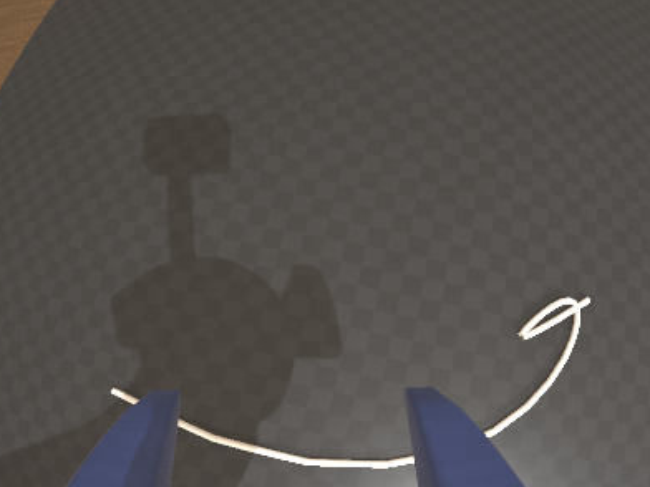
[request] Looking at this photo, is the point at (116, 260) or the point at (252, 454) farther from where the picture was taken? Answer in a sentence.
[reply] Between the point at (116, 260) and the point at (252, 454), the object deeper in the scene is the point at (116, 260).
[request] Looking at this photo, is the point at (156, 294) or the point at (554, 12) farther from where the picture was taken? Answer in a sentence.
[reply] Between the point at (156, 294) and the point at (554, 12), the object deeper in the scene is the point at (554, 12).
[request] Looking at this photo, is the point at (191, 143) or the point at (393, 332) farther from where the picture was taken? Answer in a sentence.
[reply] Between the point at (191, 143) and the point at (393, 332), the object deeper in the scene is the point at (191, 143).
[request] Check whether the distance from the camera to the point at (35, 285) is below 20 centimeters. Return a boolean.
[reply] false
